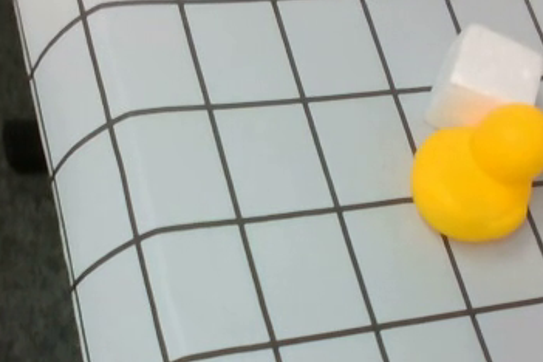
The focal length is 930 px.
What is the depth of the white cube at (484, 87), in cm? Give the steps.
Real size ≈ 3.5 cm
Edges: (441, 68), (519, 103)
Size in pixels = √((519 − 441)² + (103 − 68)²) = 85 px
Distance = focal length × real size / size in pixels = 930 × 3.5 / 85 = 38.3 cm
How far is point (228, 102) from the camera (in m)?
0.386
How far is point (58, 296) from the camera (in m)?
1.026
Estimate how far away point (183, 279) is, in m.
0.352
